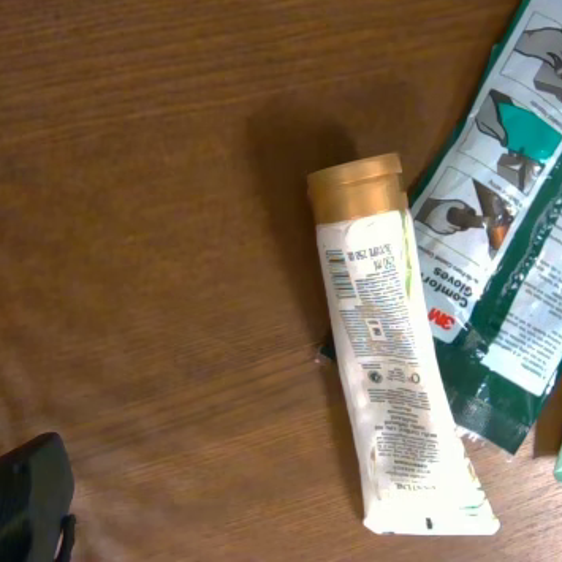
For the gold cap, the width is 25 millimetres.
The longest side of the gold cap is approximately 43 millimetres.
